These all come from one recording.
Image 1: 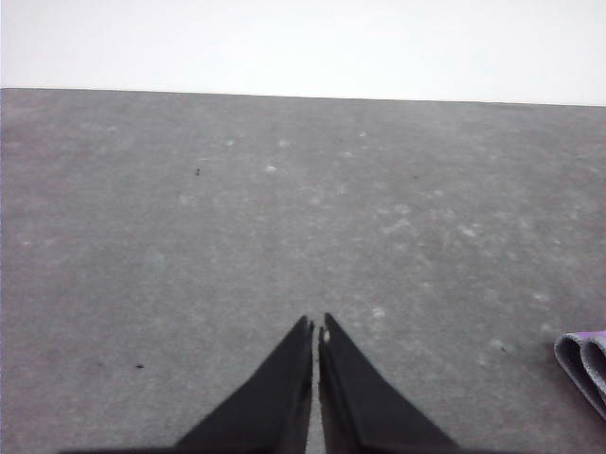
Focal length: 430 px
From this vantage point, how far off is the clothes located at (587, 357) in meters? 0.237 metres
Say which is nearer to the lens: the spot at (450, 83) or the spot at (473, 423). the spot at (473, 423)
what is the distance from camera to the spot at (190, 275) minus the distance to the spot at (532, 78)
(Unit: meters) -0.425 metres
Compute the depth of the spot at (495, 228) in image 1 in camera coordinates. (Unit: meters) 0.403 metres
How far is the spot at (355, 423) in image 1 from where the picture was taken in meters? 0.074 metres
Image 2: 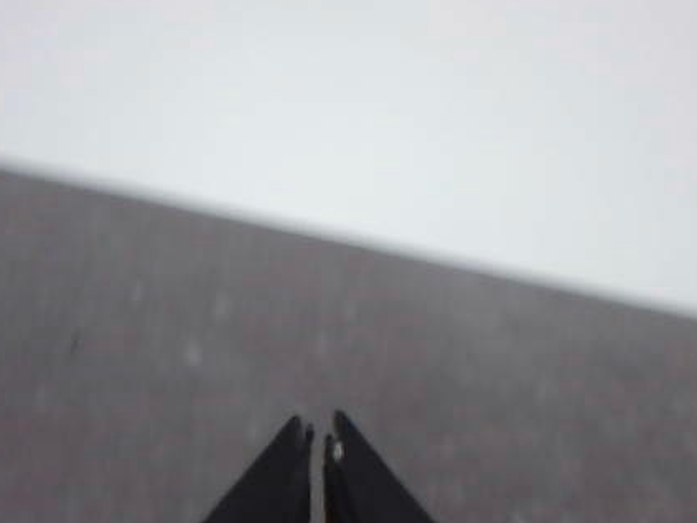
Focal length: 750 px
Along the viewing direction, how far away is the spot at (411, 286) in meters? 0.734 metres
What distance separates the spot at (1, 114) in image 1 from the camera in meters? 0.561 metres
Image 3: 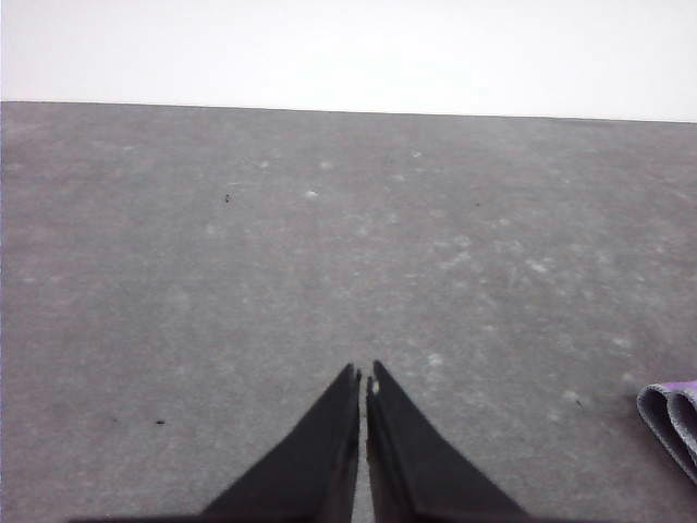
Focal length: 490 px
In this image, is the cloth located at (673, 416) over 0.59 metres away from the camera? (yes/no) no
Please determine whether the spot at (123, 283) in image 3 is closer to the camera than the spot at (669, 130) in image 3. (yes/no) yes
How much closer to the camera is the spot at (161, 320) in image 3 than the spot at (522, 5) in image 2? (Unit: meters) 0.390 metres
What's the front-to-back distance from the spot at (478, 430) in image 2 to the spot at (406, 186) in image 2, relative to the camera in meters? 0.230 metres
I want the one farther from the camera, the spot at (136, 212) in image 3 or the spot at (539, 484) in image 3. the spot at (136, 212) in image 3
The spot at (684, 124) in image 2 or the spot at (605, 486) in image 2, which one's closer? the spot at (605, 486) in image 2
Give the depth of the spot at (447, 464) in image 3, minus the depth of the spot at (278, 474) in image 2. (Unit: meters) -0.021 metres
